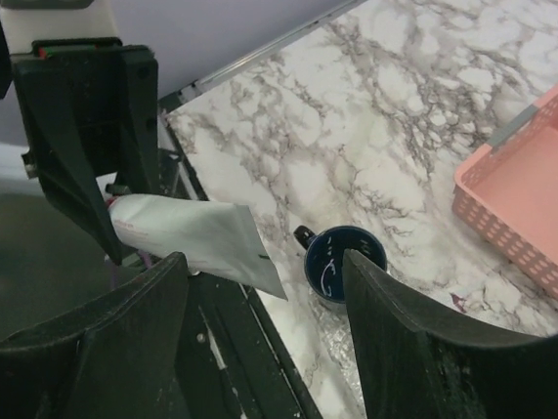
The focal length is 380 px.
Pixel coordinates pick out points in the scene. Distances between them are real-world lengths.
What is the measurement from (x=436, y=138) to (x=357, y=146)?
11.5 cm

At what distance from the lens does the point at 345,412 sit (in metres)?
0.43

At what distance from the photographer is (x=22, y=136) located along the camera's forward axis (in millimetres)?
673

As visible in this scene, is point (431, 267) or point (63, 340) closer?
point (63, 340)

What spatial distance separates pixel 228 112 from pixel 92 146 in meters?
0.42

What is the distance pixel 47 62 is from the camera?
0.20 m

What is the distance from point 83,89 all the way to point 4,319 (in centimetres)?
52.0

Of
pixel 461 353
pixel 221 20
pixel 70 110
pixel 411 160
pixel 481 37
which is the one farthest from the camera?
pixel 221 20

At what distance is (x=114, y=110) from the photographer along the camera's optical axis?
0.826ft

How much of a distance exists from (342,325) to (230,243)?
355mm

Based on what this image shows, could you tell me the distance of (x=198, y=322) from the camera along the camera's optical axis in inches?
20.21

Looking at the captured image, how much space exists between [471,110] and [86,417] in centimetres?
61.9

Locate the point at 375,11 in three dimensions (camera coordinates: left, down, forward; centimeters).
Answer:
(-17.7, -36.4, 69.5)

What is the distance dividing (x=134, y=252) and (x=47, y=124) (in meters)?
0.39

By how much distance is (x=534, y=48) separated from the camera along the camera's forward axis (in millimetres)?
590

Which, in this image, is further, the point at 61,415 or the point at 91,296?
the point at 91,296

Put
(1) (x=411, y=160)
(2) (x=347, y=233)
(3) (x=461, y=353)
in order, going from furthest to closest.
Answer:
1. (1) (x=411, y=160)
2. (2) (x=347, y=233)
3. (3) (x=461, y=353)

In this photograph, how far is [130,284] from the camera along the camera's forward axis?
0.11 m

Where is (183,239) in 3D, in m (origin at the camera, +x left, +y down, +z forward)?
(0.044, 0.014, 0.178)

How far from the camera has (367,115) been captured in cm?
60.0

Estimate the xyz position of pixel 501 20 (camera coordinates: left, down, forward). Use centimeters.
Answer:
(-36.9, -31.3, 62.5)

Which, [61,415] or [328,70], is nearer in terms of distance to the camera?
[61,415]

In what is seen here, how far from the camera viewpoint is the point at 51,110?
0.21 m
